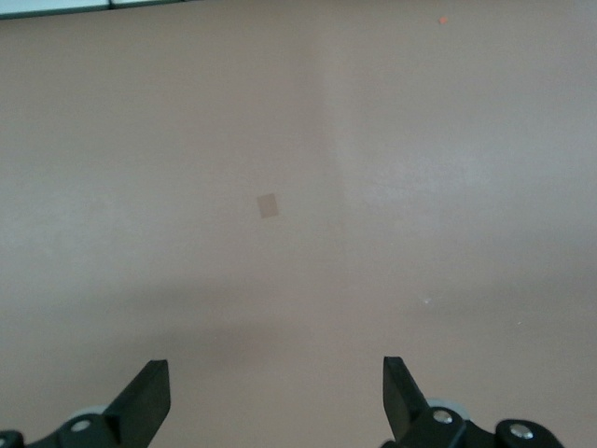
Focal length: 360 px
Relative to the camera, the surface at 346,46 sits at a depth of 47.3 cm.
Relative to the camera, the surface at 421,29 sits at a depth of 47.5 cm.
Relative to the camera, the surface at 52,335 sits at a depth of 47.2 cm.
Relative to the camera, the surface at 397,35 sits at a depth of 47.4 cm.
